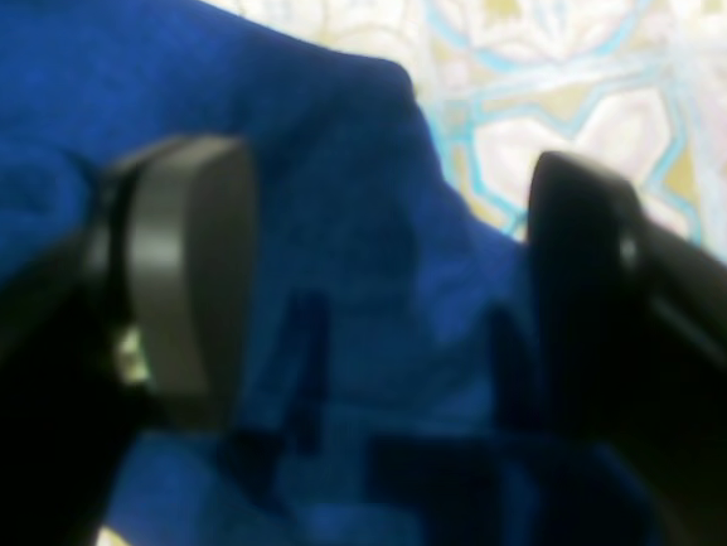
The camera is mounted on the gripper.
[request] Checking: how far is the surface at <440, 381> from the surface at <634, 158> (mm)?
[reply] It comes to 102 mm.
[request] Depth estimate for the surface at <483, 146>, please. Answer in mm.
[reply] The depth is 229 mm.
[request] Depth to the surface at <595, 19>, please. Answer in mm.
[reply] Somewhere near 230 mm.
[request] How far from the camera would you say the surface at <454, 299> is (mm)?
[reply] It's about 196 mm away.
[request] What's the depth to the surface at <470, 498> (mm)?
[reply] The camera is 193 mm from the surface at <470, 498>.
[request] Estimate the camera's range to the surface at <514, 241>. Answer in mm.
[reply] Around 202 mm.
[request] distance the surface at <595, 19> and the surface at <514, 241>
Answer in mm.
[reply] approx 89 mm
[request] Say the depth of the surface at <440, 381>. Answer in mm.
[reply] Depth: 197 mm.
